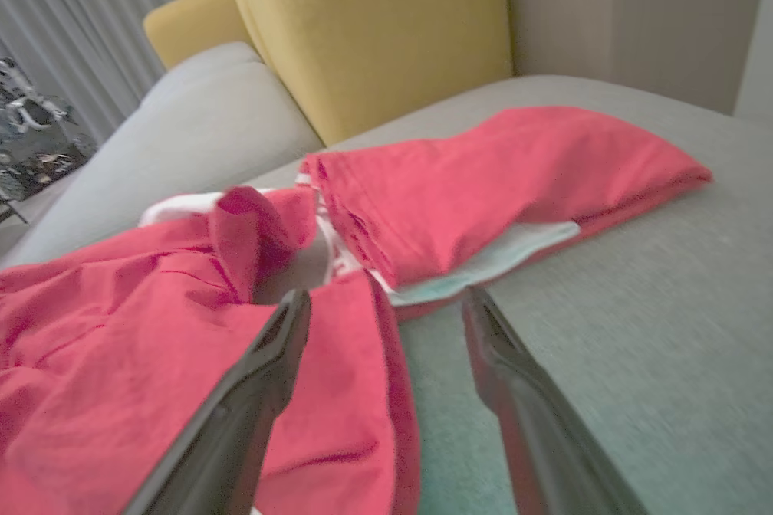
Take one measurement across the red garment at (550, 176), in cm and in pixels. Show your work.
Actual span: about 20.9 cm
Edges: (333, 226), (678, 148)
Apparent span = sqrt((678 - 333)^2 + (226 - 148)^2) = 354 px
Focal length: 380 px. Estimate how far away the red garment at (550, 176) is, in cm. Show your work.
Depth = focal length * actual span / apparent span = 380 * 20.9 / 354 = 22.4 cm
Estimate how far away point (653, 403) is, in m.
0.148
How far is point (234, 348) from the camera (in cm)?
17.3
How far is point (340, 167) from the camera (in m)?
0.254
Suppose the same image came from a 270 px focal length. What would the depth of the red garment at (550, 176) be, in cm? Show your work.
Depth = focal length * actual span / apparent span = 270 * 20.9 / 354 = 15.9 cm
